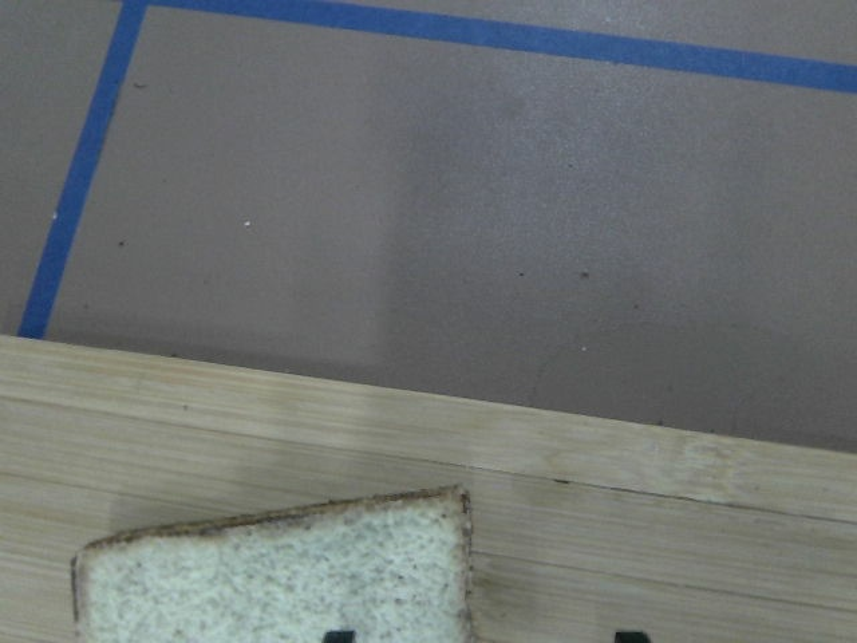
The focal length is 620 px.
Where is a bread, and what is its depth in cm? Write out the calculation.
Location: (372, 568)
Edge pixels: (72, 574), (468, 565)
Span in the image = √((468 - 72)² + (574 - 565)²) = 396 px
Actual span ≈ 10.8 cm
Distance = focal length × actual span / span in the image = 620 × 10.8 / 396 = 16.9 cm
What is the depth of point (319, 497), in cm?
18.2
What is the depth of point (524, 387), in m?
0.20
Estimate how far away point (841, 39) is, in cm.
21.1
